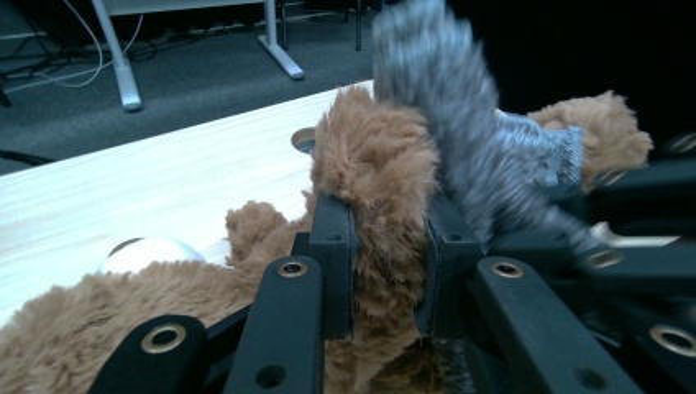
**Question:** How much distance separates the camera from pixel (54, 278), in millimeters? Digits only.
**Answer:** 250

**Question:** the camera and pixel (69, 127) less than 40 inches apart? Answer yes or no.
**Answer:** no

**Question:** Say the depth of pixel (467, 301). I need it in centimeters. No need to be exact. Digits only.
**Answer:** 7

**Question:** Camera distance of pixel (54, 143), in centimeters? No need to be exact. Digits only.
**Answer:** 131

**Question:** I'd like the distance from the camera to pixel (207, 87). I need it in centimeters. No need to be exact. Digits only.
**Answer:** 168

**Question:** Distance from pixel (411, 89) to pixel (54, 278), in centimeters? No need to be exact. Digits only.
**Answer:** 28

